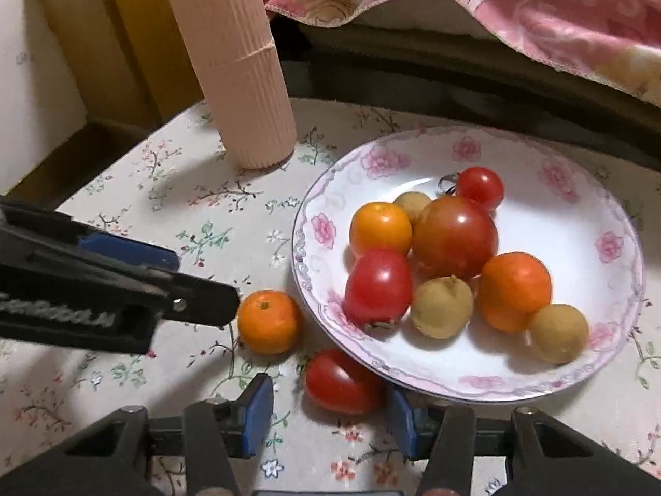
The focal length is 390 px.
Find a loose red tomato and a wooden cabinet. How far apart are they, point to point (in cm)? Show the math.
Loose red tomato: at (342, 383), depth: about 15.1 cm
Wooden cabinet: at (116, 38), depth: about 48.4 cm
Offset in the image plane: about 60.2 cm
Depth offset = 48.4 - 15.1 = 33.3 cm
Distance = sqrt(offset in the image plane^2 + depth offset^2) = sqrt(60.2^2 + 33.3^2) = 68.8 cm
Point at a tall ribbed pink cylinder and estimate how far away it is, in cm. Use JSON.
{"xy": [233, 53], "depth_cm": 20.5}
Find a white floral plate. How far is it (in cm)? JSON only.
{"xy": [583, 183], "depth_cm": 18.5}
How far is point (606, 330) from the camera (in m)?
0.136
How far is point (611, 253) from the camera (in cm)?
16.2
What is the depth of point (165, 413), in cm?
18.0
